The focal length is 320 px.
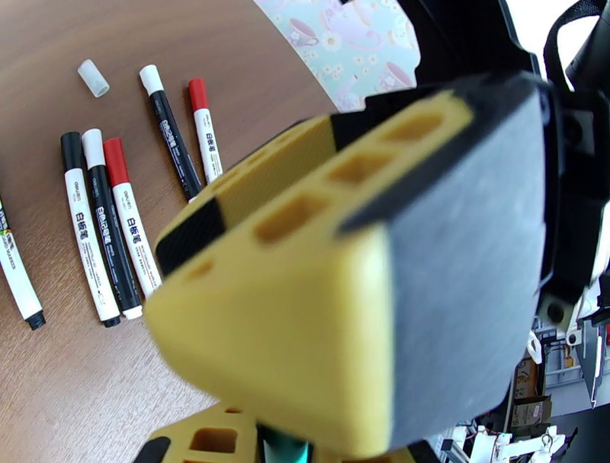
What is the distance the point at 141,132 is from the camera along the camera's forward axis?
0.241 meters

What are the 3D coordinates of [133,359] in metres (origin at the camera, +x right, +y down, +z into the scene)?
(-0.113, 0.085, 0.200)

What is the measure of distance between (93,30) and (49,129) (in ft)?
0.408

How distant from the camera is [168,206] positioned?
0.249m

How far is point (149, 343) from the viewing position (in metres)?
0.213

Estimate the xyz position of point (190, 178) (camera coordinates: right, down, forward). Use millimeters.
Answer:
(-83, -53, 255)

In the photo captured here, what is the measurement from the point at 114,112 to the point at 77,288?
14.8 centimetres

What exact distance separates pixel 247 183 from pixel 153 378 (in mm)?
195

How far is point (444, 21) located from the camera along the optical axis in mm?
63

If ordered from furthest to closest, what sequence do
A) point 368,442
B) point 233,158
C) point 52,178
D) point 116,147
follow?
point 233,158 > point 116,147 > point 52,178 > point 368,442

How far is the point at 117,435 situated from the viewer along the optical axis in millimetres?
172

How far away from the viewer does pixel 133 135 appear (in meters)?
0.235

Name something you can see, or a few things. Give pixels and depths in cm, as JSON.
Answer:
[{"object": "black cap", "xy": [71, 143], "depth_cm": 18.3}, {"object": "loose pale cap", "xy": [92, 78], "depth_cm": 20.0}, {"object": "green barrel", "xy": [281, 449], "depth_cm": 6.8}, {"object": "red cap", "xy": [197, 93], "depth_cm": 27.6}]

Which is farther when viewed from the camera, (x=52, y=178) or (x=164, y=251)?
(x=52, y=178)

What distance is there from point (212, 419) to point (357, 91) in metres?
0.569

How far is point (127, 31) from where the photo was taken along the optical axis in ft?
0.784

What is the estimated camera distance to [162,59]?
267 millimetres

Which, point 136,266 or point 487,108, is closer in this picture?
point 487,108
